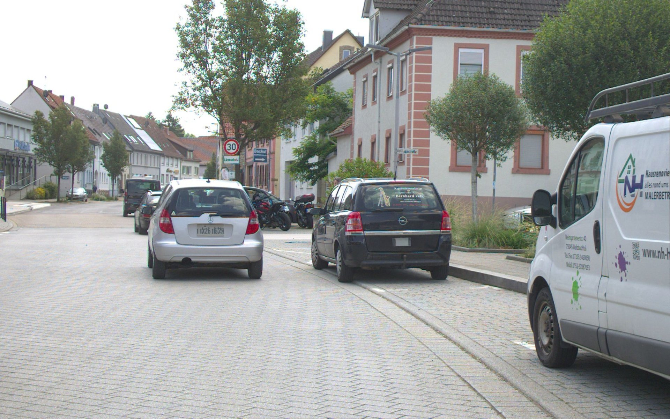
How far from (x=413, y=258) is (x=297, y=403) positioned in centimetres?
971

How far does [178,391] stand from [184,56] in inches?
1487

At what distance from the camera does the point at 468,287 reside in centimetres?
1747

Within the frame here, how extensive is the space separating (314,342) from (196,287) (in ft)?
20.4

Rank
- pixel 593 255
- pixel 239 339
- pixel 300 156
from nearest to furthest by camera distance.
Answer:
1. pixel 593 255
2. pixel 239 339
3. pixel 300 156

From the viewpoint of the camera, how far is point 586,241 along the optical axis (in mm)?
8767

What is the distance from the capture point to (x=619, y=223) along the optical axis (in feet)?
26.5

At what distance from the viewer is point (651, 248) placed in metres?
7.54

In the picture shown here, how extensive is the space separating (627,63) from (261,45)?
2600cm

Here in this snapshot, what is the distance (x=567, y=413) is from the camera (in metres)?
7.82

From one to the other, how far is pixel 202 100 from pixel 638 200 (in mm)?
38336

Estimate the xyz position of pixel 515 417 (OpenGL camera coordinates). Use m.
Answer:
(1.20, -1.38, -7.83)

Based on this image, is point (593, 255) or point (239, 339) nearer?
point (593, 255)

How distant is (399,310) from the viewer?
47.3 feet

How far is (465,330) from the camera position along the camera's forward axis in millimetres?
12417

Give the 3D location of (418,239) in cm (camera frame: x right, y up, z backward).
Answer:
(129, -51, -1793)

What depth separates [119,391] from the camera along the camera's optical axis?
351 inches

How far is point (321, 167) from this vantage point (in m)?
61.8

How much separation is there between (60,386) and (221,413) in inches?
63.3

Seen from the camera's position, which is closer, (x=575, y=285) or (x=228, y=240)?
(x=575, y=285)

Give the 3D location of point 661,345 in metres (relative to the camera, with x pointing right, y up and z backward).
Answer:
(2.03, -0.86, -7.40)

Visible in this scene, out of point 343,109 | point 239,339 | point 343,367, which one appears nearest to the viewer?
point 343,367

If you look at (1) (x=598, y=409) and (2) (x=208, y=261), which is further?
(2) (x=208, y=261)
